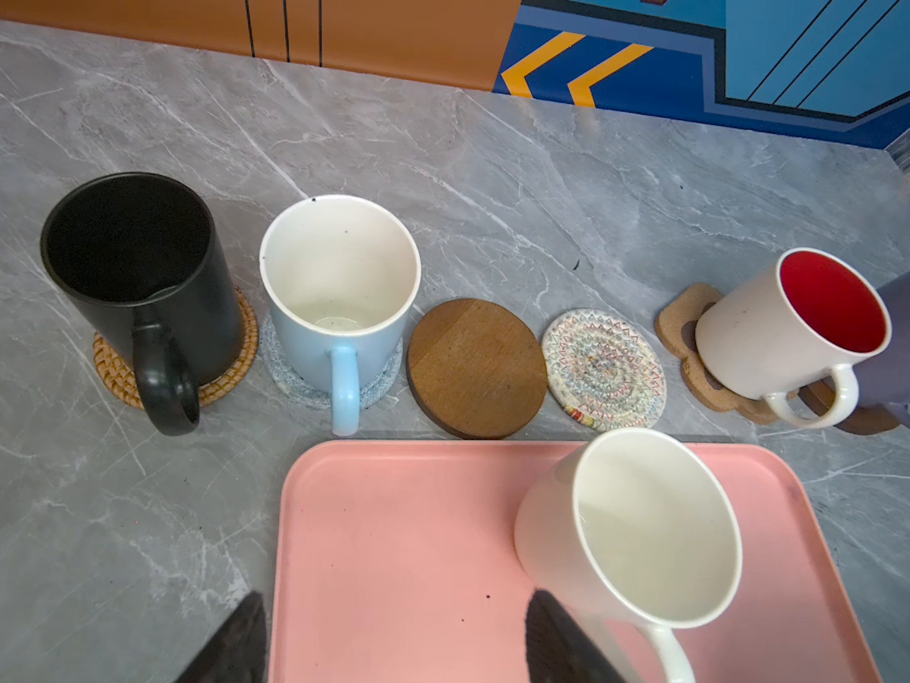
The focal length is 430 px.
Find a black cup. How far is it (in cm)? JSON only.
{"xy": [132, 255], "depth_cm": 26.5}
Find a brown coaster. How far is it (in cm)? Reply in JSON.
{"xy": [479, 382], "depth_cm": 31.7}
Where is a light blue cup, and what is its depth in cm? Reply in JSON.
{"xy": [339, 252], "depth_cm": 26.5}
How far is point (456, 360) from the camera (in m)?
0.32
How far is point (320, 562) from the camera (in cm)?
25.8
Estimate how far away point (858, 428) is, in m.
0.36
